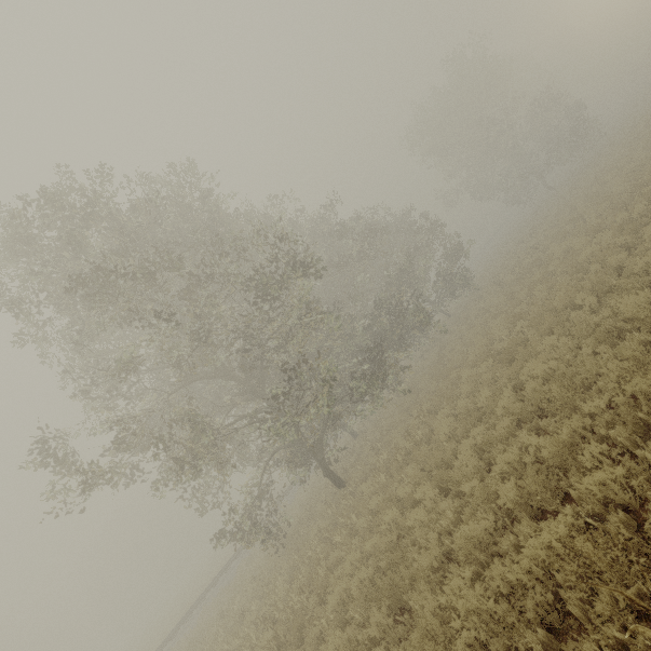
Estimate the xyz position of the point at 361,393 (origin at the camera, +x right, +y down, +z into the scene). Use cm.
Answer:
(160, 306, 1554)

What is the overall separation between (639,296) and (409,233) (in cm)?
2073

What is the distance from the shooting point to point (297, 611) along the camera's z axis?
942cm

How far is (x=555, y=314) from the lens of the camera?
36.4ft

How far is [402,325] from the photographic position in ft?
63.3

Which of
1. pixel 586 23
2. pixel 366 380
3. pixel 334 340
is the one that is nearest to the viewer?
pixel 366 380

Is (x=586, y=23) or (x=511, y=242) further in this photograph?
(x=586, y=23)

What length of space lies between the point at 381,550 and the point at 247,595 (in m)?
11.0

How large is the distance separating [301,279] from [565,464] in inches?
360

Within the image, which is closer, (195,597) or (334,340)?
(334,340)

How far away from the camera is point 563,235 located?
18.2 meters

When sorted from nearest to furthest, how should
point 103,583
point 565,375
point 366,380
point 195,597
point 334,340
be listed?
1. point 565,375
2. point 366,380
3. point 334,340
4. point 195,597
5. point 103,583

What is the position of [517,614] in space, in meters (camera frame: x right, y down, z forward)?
(2.37, 3.58, 4.28)

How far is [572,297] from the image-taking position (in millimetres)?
10340

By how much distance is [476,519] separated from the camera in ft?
20.5

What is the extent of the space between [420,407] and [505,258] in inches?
755

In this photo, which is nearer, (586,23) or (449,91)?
(449,91)

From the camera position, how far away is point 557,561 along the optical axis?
4.44 meters
